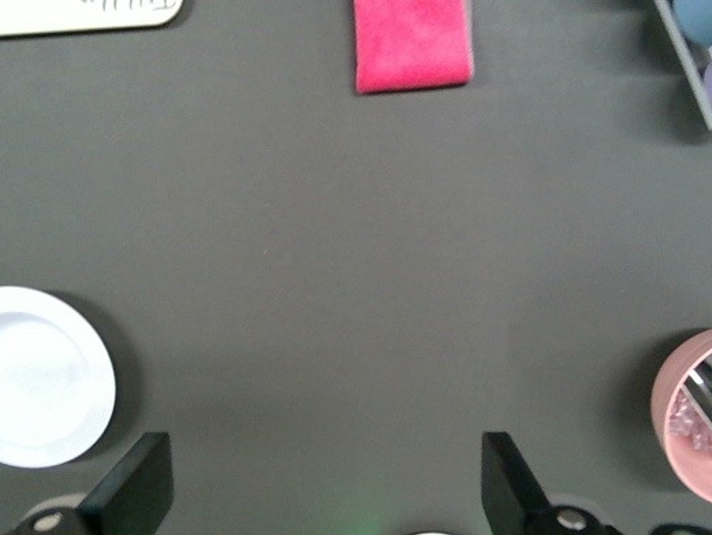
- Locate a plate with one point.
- 22,374
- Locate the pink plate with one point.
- There isn't a pink plate in this view.
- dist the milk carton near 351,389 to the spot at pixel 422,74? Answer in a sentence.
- I don't see the milk carton anywhere in the frame.
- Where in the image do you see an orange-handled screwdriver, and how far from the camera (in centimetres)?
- I can't spot any orange-handled screwdriver.
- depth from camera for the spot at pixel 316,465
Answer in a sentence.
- Seen from the camera, the spot at pixel 316,465 lies at a depth of 64.5 centimetres.
